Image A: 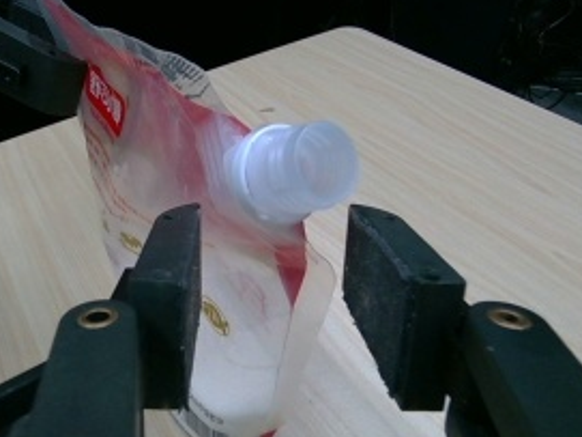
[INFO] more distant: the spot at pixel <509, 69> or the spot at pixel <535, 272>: the spot at pixel <509, 69>
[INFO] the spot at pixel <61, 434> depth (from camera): 4.5 centimeters
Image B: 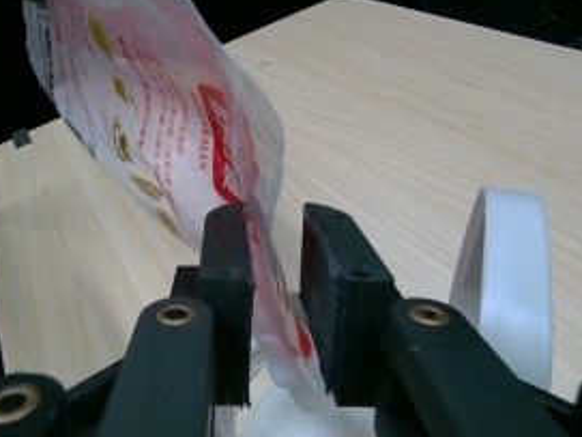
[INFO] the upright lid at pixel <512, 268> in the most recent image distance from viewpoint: 10.0 centimeters
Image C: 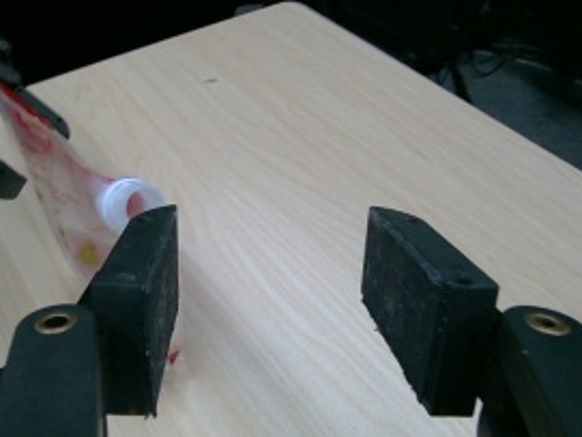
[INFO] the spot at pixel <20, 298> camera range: 33.3 centimeters
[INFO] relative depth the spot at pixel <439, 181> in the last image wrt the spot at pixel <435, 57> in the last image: -113.4 centimeters
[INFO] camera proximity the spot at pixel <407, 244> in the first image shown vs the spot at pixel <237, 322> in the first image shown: the spot at pixel <407, 244> in the first image shown
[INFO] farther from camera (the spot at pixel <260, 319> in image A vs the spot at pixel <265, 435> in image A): the spot at pixel <265, 435> in image A
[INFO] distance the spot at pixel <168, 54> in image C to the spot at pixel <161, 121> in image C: 13.0 centimeters
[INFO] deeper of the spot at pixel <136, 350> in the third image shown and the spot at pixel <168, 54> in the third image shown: the spot at pixel <168, 54> in the third image shown
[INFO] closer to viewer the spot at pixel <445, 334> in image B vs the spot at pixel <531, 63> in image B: the spot at pixel <445, 334> in image B
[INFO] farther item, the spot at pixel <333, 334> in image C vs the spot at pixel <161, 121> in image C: the spot at pixel <161, 121> in image C
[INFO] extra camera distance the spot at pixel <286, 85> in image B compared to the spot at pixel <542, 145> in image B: 14.0 centimeters
